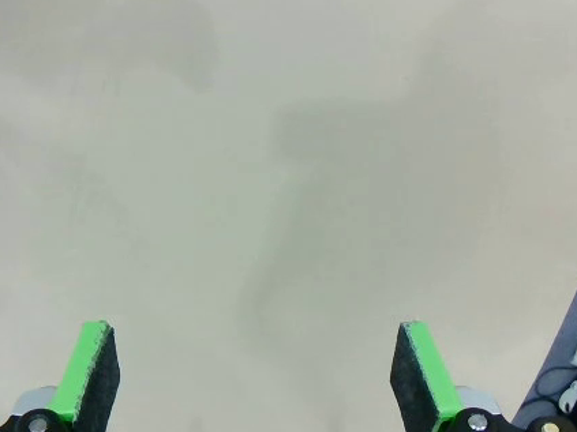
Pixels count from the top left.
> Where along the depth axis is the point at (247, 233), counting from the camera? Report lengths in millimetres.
310 millimetres
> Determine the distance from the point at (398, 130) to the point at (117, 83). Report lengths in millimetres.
180 millimetres
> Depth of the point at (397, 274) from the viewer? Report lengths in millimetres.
325 millimetres
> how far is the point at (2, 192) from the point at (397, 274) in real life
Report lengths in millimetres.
272 millimetres
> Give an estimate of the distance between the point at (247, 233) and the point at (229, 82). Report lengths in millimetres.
95 millimetres
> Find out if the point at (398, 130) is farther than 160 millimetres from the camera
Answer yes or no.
yes
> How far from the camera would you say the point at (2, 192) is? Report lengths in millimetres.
290 millimetres
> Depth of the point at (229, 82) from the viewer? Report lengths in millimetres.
293 millimetres
